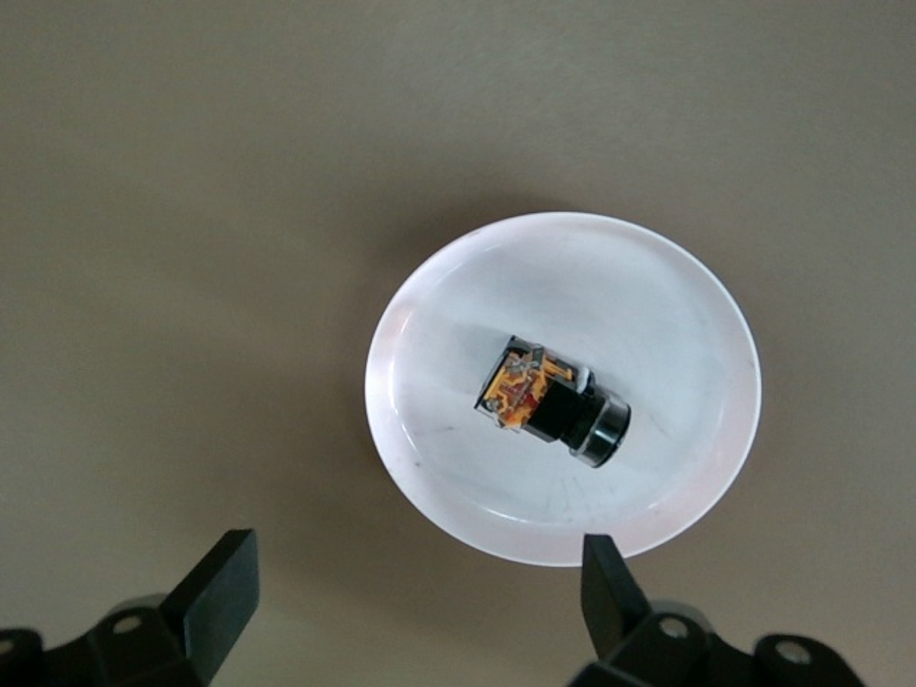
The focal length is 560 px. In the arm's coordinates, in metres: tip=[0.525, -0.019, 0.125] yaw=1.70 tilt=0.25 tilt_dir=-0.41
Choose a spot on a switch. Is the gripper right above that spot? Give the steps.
Switch: at (551, 402)
Spot straight below the gripper: (470, 381)
Gap right in the picture ≈ 0.040 m
Gap up in the picture ≈ 0.004 m
Picture right, in the arm's axes = (cos(yaw), sin(yaw)) = (cos(1.70), sin(1.70)) = (-0.129, 0.992)
Picture up, in the arm's axes = (-sin(yaw), cos(yaw)) = (-0.992, -0.129)
Move = gap right × picture right + gap up × picture up = 0.040 × (-0.129, 0.992) + 0.004 × (-0.992, -0.129) = (-0.009, 0.039) m
Target = tip + move = (0.525, -0.019) + (-0.009, 0.039) = (0.516, 0.020) m
Distance to move = √((-0.009)² + 0.039²) = 0.040 m
Lined up (within 0.02 m)? 0.040 ≥ 0.02, so no
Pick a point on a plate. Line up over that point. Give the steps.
Plate: at (651, 307)
Spot straight below the gripper: (470, 381)
Gap right in the picture ≈ 0.084 m
Gap up in the picture ≈ 0.044 m
Picture right, in the arm's axes = (cos(yaw), sin(yaw)) = (cos(1.70), sin(1.70)) = (-0.129, 0.992)
Picture up, in the arm's axes = (-sin(yaw), cos(yaw)) = (-0.992, -0.129)
Move = gap right × picture right + gap up × picture up = 0.084 × (-0.129, 0.992) + 0.044 × (-0.992, -0.129) = (-0.054, 0.078) m
Target = tip + move = (0.525, -0.019) + (-0.054, 0.078) = (0.471, 0.059) m
Distance to move = √((-0.054)² + 0.078²) = 0.095 m
Lined up to begin with (within 0.02 m)? 0.095 ≥ 0.02, so no
